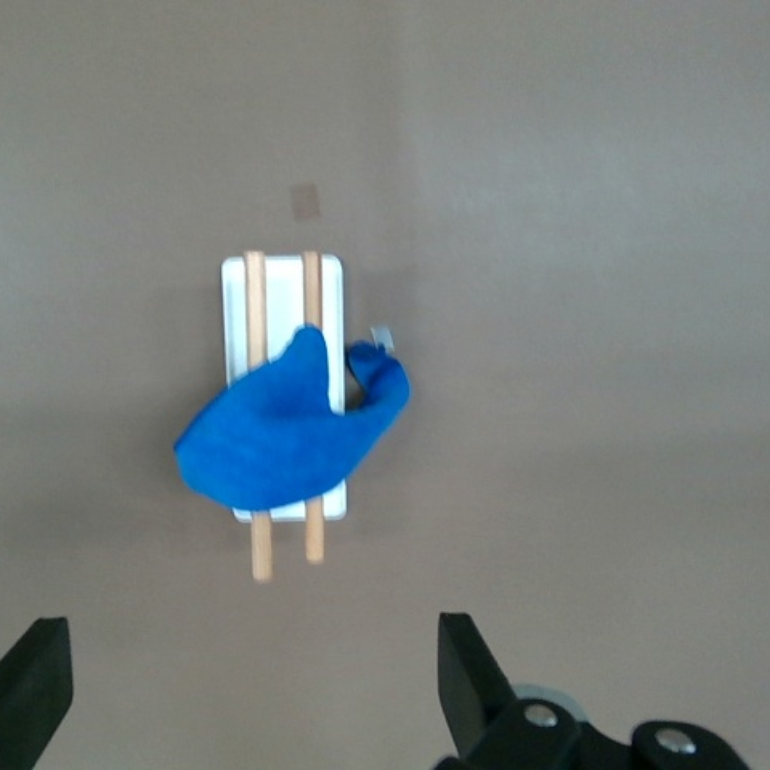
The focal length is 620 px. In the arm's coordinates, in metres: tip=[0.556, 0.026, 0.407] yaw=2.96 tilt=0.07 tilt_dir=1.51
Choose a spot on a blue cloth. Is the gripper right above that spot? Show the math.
Blue cloth: at (268, 445)
Going straight down, the gripper lands at: (278, 421)
Gap right in the image ≈ -0.007 m
Gap up in the image ≈ -0.016 m
Image right, in the arm's axes = (cos(yaw), sin(yaw)) = (cos(2.96), sin(2.96)) = (-0.984, 0.181)
Image up, in the arm's axes = (-sin(yaw), cos(yaw)) = (-0.181, -0.984)
Move = gap right × image right + gap up × image up = -0.007 × (-0.984, 0.181) + (-0.016) × (-0.181, -0.984) = (0.010, 0.014) m
New position = tip + move = (0.556, 0.026) + (0.010, 0.014) = (0.566, 0.040) m
Length of the move = √(0.010² + 0.014²) = 0.017 m
Lined up (within 0.02 m)? 0.017 < 0.02, so yes
